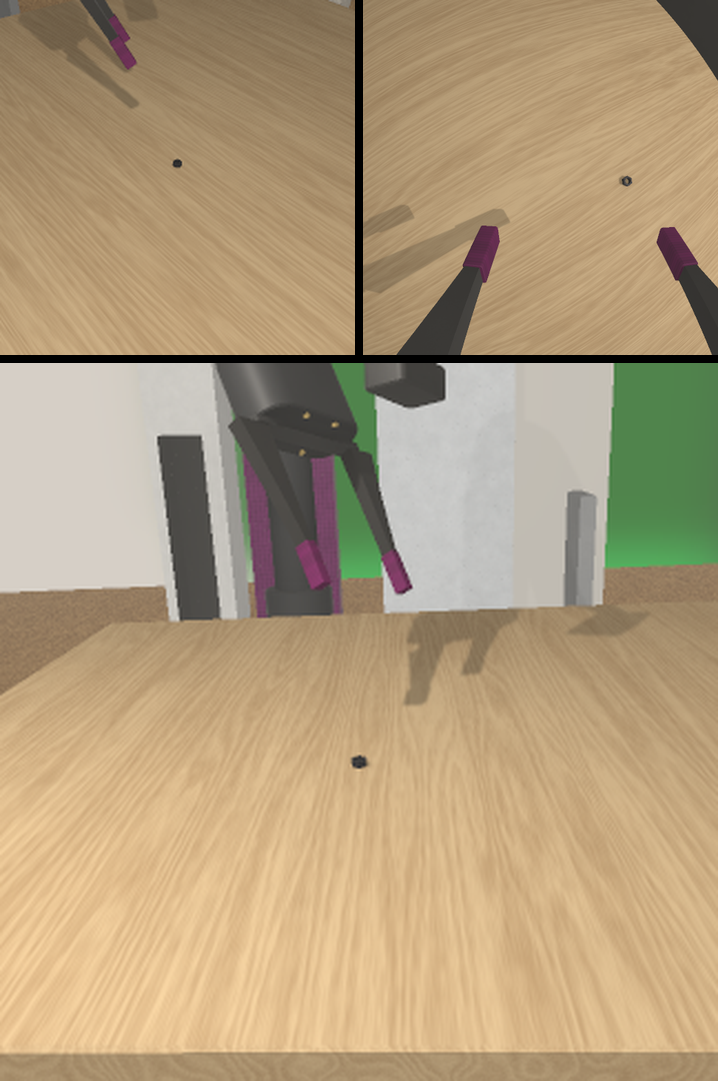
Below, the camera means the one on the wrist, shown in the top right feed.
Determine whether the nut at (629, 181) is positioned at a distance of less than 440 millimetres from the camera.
yep
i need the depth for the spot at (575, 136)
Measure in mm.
243 millimetres from the camera.
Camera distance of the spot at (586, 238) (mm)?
Roughly 230 millimetres from the viewpoint.
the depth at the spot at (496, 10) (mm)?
I'd estimate 254 millimetres.
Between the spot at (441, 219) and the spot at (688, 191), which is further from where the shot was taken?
It would be the spot at (688, 191).
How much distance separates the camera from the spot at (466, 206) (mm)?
Depth: 219 millimetres.
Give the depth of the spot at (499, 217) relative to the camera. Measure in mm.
About 222 millimetres from the camera.
